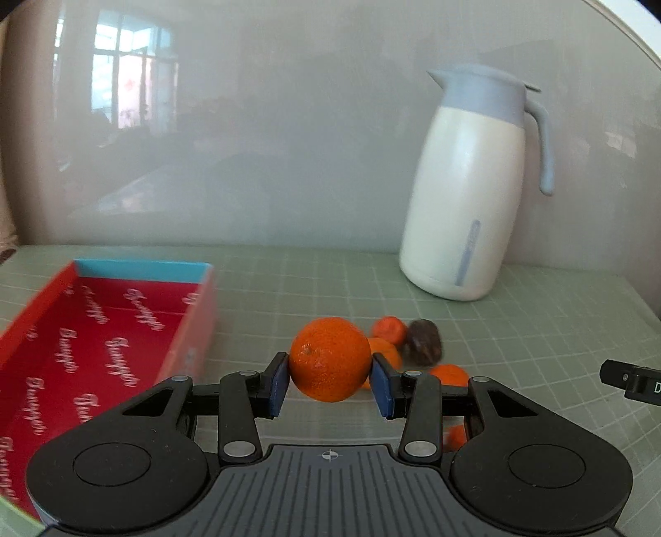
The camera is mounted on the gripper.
The width of the small round fruit at x=329, y=355 is 0.034 metres.
